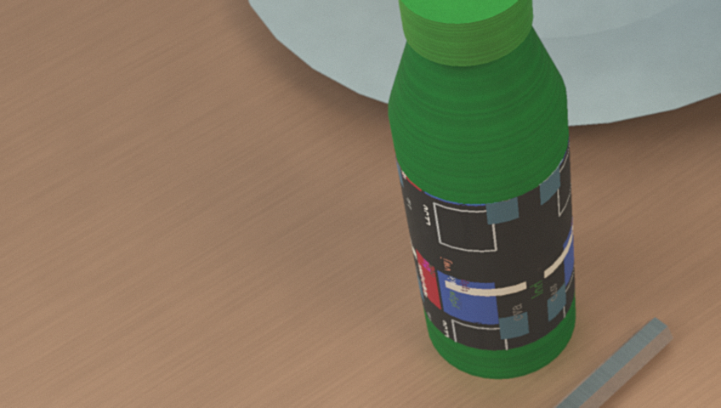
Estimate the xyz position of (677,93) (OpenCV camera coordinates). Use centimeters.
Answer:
(9.9, -3.4, 44.3)

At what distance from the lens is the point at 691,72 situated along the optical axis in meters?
0.449

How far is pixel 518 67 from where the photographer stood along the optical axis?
1.059ft

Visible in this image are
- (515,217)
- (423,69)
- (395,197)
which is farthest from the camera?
(395,197)

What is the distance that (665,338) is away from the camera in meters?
0.397

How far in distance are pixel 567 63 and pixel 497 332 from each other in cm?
11.7

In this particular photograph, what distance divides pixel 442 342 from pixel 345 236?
0.058m

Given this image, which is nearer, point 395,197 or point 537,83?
point 537,83

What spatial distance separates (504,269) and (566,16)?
0.495ft

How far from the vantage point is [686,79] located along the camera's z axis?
0.447 m

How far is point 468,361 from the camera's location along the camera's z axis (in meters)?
0.399

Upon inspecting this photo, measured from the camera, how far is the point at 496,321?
0.380 metres

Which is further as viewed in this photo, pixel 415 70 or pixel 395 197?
pixel 395 197

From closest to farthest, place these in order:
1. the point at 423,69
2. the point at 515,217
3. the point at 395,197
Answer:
the point at 423,69
the point at 515,217
the point at 395,197

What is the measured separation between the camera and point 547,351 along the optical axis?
39.8 centimetres

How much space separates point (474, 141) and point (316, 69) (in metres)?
0.151

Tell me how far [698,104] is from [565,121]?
0.426ft

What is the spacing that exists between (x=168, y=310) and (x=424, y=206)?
11.5 cm

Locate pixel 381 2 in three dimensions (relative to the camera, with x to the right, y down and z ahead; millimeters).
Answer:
(7, -71, 499)

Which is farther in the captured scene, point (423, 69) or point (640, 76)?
point (640, 76)

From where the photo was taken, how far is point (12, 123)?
49.6cm

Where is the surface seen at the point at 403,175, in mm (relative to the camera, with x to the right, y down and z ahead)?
(11, -7, 353)

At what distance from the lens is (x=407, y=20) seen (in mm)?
316
